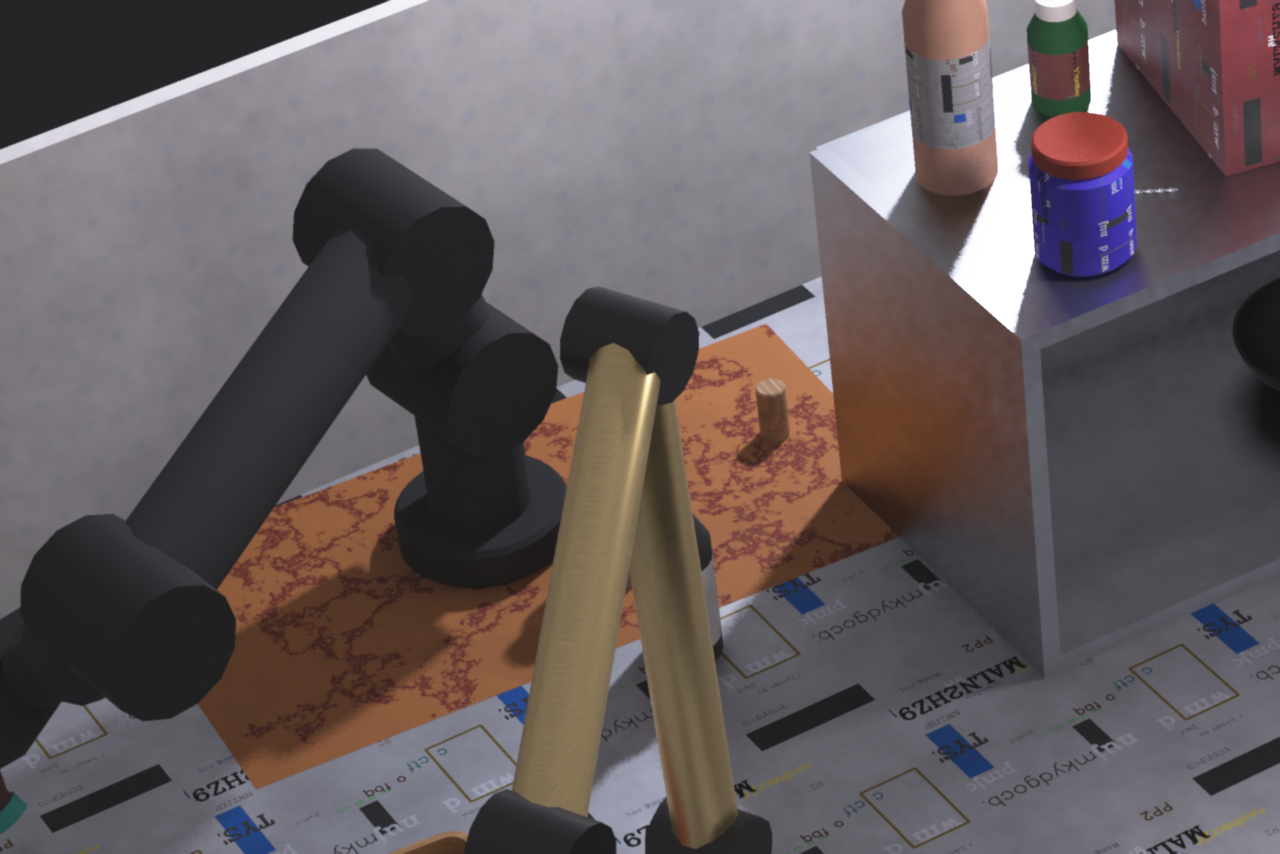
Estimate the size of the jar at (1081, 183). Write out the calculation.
Physical size ≈ 11.3 cm
Opposite edges: (1077, 112), (1087, 275)
Size in the image = √((1087 − 1077)² + (275 − 112)²) = 163 px
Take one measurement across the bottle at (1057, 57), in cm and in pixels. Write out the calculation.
Physical size ≈ 4.3 cm
Opposite edges: (1028, 59), (1088, 55)
Size in the image = √((1088 − 1028)² + (59 − 55)²) = 60 px
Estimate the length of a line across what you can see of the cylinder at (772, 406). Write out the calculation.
Physical size ≈ 5.1 cm
Opposite edges: (769, 379), (776, 441)
Size in the image = √((776 − 769)² + (441 − 379)²) = 62 px
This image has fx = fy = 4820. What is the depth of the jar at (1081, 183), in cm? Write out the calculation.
Depth = focal length × physical size / size in the image = 4820 × 11.3 / 163 = 334.1 cm
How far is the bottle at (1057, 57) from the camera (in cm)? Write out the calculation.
Depth = focal length × physical size / size in the image = 4820 × 4.3 / 60 = 345.4 cm
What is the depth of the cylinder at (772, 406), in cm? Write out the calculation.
Depth = focal length × physical size / size in the image = 4820 × 5.1 / 62 = 396.5 cm
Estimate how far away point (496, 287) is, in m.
4.179
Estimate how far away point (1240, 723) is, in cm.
341.6
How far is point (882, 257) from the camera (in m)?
3.462
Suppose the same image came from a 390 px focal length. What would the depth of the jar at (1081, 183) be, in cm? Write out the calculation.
Depth = focal length × physical size / size in the image = 390 × 11.3 / 163 = 27.0 cm
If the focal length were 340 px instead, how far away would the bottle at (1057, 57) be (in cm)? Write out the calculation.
Depth = focal length × physical size / size in the image = 340 × 4.3 / 60 = 24.4 cm
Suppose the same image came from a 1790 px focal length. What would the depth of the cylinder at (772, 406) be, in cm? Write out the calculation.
Depth = focal length × physical size / size in the image = 1790 × 5.1 / 62 = 147.2 cm
